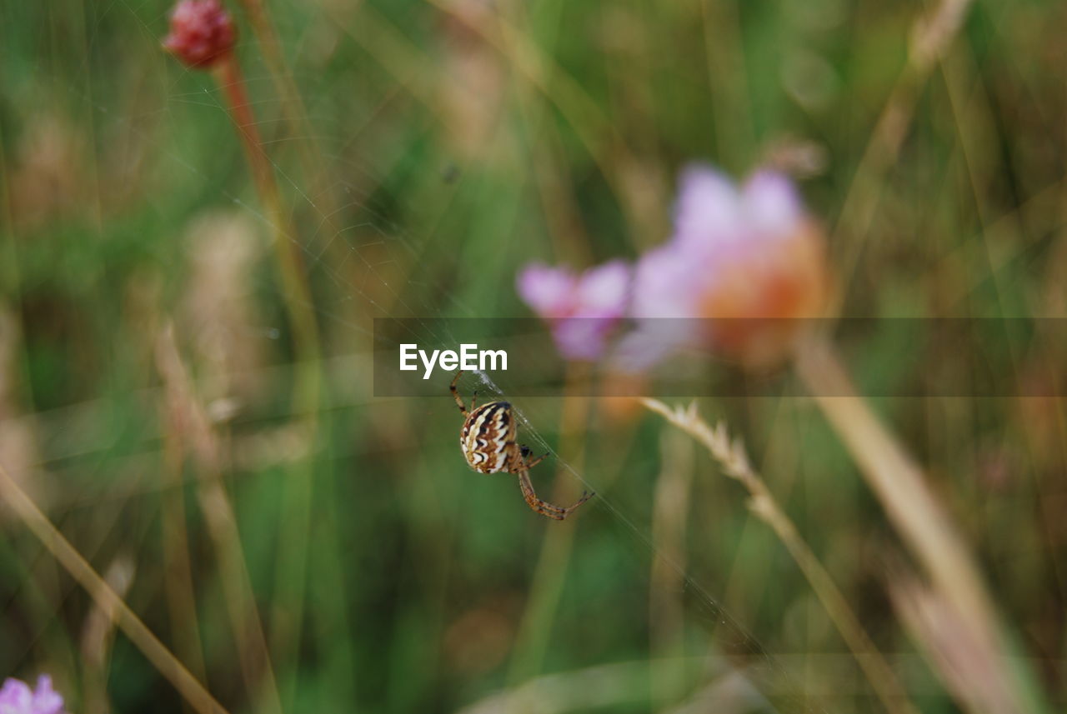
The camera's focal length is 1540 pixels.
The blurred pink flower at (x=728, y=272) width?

20mm.

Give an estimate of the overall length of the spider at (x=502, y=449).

16mm.

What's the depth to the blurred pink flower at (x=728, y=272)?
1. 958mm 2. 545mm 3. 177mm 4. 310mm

3.

